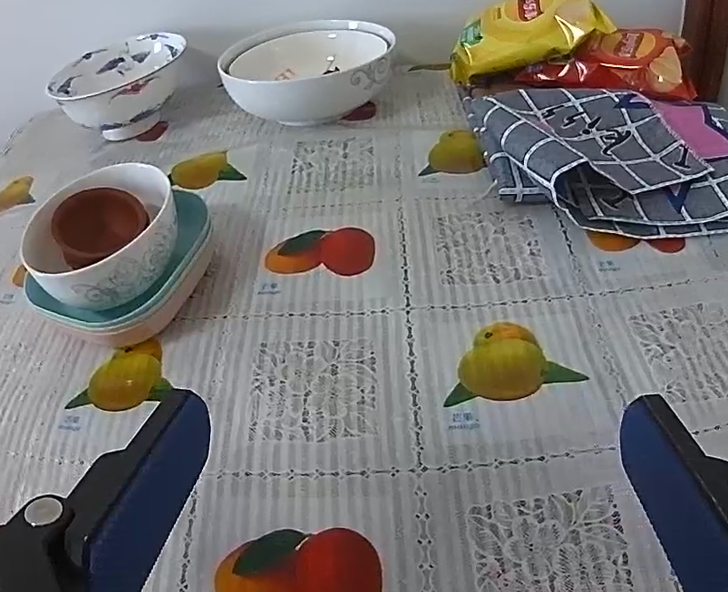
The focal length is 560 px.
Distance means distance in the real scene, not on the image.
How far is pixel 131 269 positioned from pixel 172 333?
0.193 feet

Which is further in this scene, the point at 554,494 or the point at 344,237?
the point at 344,237

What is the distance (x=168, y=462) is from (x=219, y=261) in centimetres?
34.0

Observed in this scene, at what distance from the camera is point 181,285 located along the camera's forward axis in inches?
14.57

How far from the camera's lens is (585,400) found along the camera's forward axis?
12.04 inches

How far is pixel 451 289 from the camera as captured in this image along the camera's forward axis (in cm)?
38.3

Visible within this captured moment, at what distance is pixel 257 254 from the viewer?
0.428 meters

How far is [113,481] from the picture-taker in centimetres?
8.5

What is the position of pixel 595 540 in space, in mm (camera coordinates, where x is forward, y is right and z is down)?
(247, 113, 127)

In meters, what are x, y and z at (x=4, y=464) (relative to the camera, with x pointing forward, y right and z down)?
(0.304, -0.240, 0.116)

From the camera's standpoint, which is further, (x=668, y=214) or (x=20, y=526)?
(x=668, y=214)

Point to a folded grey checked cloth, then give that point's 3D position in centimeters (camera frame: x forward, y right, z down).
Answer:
(642, 164), at (42.1, 23.4, -10.9)

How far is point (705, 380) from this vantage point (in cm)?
30.0

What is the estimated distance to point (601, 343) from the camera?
13.24 inches

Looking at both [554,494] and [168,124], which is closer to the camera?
[554,494]

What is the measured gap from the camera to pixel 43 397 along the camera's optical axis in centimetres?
34.3

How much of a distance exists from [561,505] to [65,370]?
334 mm

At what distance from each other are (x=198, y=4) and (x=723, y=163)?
0.634 m
